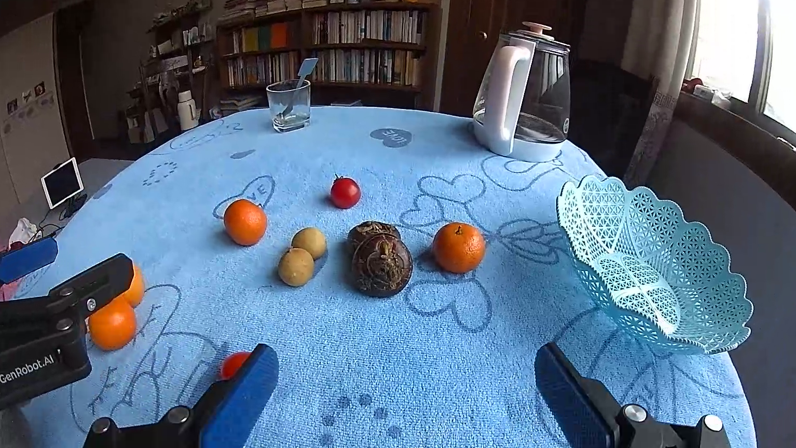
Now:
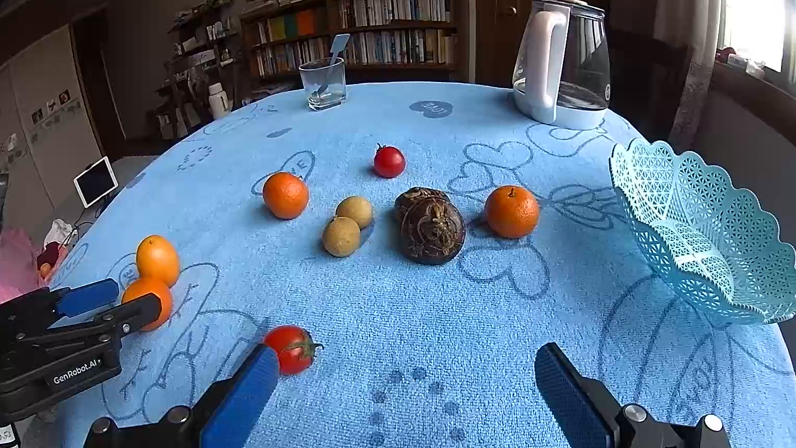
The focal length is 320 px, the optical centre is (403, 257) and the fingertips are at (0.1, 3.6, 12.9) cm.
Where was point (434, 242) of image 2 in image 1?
[382, 276]
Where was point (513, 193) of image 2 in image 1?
[461, 231]
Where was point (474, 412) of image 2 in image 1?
[416, 436]
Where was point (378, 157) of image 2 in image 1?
[335, 188]
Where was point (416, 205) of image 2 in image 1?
[367, 240]
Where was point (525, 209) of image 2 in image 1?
[470, 246]
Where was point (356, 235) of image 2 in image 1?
[310, 266]
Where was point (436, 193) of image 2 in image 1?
[387, 229]
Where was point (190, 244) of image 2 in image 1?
[153, 264]
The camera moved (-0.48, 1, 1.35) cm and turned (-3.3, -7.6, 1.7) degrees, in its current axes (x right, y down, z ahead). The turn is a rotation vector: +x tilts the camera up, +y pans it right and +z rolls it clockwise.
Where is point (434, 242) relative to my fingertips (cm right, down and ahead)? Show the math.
Match in image 1: (382, 276)
Lens distortion: small
Without the rotation = (382, 276) rotated by (3.3, 7.6, -1.7) degrees = (425, 258)
Shift in y = 258 - 242 = 16 px
Pixels from centre = 258 - 257 = 1 px
Depth = (focal length × move down - pixels from centre × move ahead) / shift = (320 × 1 - 1 × 1.35) / 16 = (320 - 1.35) / 16 = 318.65 / 16 = 19.9 cm
Right of the camera = (x - centre x) × depth / focal length = (434 - 403) × 19.9 / 320 = 1.9 cm
Down from the camera = (y - centre y) × depth / focal length = (242 - 257) × 19.9 / 320 = -0.9 cm
From the fingertips = (right, down, depth) - fingertips = (1.9, -0.9, 19.9) - (0.1, 3.6, 12.9) = (1.8, -4.5, 7.0) cm
Is that point where the fingertips would close? no
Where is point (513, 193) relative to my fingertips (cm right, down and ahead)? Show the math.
Match in image 1: (461, 231)
Lens distortion: too large to triangulate
Depth ≈ 20.7 cm
Right of the camera ≈ 7.6 cm
Down from the camera ≈ -4.4 cm
From the fingertips = (right, down, depth) - fingertips = (7.6, -4.4, 20.7) - (0.1, 3.6, 12.9) = (7.5, -8.0, 7.8) cm
Is that point where the fingertips would close? no
